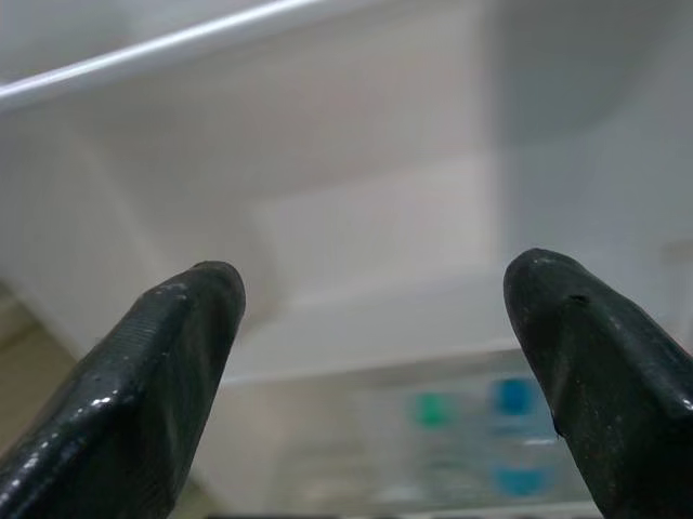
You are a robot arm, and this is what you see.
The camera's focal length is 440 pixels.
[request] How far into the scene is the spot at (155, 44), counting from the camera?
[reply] It's 7.0 inches away.
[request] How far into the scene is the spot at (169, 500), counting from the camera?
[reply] It's 2.7 inches away.
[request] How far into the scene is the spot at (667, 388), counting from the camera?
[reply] It's 2.2 inches away.
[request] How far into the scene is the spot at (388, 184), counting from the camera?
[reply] It's 11.4 inches away.
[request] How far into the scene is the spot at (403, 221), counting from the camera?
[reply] It's 12.0 inches away.
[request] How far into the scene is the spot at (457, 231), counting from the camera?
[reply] It's 12.1 inches away.
